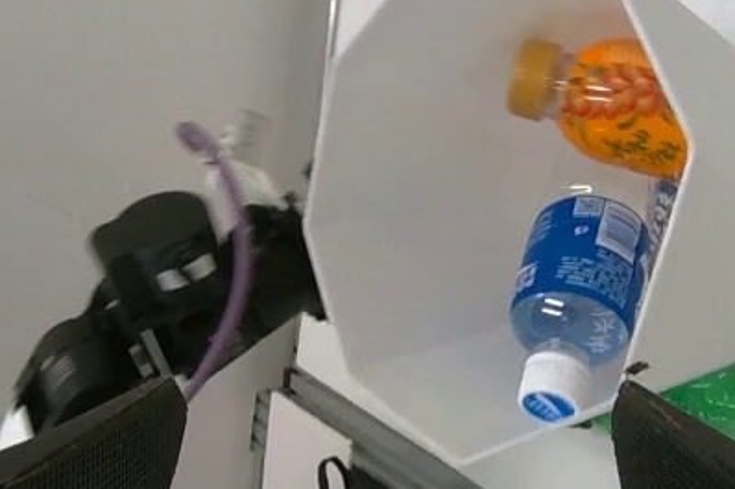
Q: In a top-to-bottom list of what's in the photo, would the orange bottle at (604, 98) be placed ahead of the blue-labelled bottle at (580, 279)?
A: Yes
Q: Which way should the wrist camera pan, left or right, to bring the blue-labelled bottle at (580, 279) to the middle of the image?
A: Right
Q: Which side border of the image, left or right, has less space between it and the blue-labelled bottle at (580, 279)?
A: Right
